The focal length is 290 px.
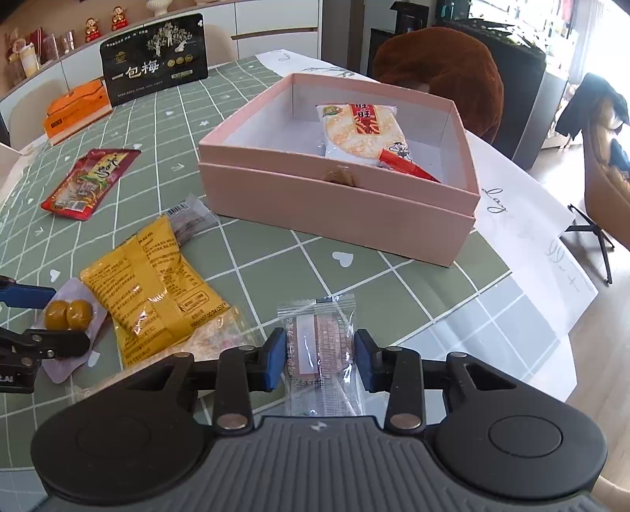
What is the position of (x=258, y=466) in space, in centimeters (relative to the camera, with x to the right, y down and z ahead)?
(-1.1, 3.6, 4.4)

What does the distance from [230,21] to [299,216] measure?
1363 mm

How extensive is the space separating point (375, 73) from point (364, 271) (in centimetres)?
106.9

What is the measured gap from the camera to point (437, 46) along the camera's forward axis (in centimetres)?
72.3

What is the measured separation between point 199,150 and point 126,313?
12.5 cm

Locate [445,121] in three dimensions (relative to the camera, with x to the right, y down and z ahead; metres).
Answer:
(0.148, -0.171, 0.292)

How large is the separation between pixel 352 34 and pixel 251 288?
3.38 meters

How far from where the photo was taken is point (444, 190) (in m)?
0.17

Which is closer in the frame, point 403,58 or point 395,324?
point 395,324

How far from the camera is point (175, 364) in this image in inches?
3.11

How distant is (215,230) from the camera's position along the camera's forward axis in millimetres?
229

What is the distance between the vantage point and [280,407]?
14.0 centimetres

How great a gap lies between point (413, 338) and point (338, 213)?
9.8 cm

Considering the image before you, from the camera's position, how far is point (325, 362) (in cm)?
13.2

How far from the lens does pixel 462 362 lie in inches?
3.19

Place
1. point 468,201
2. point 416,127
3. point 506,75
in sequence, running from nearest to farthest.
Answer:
point 468,201
point 416,127
point 506,75

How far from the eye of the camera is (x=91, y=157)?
285 mm

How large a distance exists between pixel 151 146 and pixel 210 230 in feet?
0.69

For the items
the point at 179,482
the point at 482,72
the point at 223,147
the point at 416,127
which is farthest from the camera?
the point at 482,72

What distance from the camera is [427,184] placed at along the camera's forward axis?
0.544 feet

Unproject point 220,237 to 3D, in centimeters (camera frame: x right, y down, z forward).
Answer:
(-7.8, -2.3, 22.5)

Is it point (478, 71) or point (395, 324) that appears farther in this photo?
point (478, 71)

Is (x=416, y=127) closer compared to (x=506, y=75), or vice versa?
(x=416, y=127)
